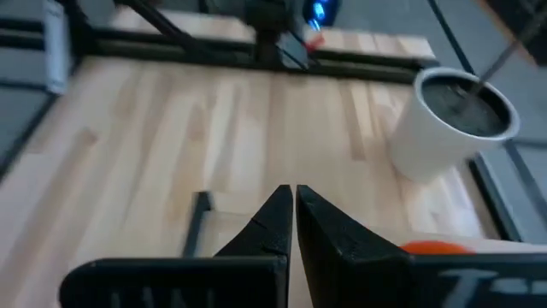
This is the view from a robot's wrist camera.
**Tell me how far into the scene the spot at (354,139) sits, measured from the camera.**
~49.8 centimetres

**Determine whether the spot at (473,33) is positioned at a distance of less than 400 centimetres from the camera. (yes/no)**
yes

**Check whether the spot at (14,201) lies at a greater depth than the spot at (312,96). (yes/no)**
no

